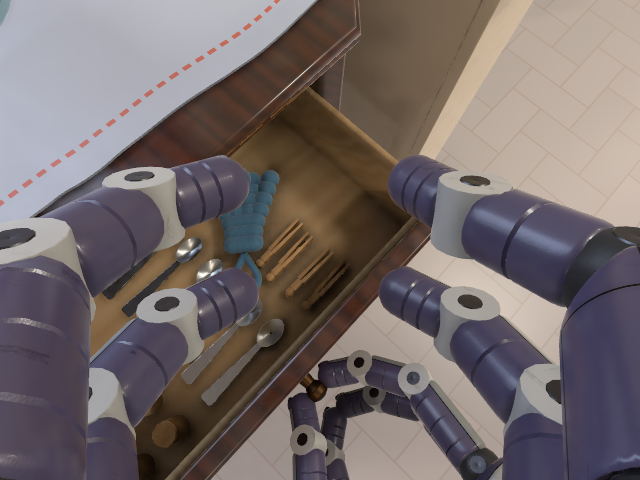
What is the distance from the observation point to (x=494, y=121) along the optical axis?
4.293 ft

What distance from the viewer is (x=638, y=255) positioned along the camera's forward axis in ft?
0.319

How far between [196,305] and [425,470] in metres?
1.073

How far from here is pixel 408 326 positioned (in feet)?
3.729

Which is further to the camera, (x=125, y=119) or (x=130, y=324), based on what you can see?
(x=125, y=119)

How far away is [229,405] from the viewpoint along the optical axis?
433 millimetres

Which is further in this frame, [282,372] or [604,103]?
[604,103]

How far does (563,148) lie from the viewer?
1.286m

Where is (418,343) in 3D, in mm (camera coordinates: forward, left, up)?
(1125, -269, -283)

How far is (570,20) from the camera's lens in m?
1.416

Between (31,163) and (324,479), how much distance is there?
13.68 inches

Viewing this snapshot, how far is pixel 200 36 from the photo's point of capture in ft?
1.152

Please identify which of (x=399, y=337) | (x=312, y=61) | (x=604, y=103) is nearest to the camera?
(x=312, y=61)

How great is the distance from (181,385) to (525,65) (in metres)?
1.444

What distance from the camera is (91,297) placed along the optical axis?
123 mm

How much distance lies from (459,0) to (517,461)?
0.498m

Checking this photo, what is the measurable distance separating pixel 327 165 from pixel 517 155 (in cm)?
99.5

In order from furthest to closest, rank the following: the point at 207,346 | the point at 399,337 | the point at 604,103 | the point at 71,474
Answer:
the point at 604,103 → the point at 399,337 → the point at 207,346 → the point at 71,474

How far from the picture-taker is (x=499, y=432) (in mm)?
1068

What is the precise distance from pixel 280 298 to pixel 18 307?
38.5cm

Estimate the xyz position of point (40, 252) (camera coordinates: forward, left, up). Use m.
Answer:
(0.102, 0.069, -0.003)

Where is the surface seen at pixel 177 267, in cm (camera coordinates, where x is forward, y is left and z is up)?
(46.8, 16.2, -3.1)

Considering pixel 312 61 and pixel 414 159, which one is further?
pixel 312 61
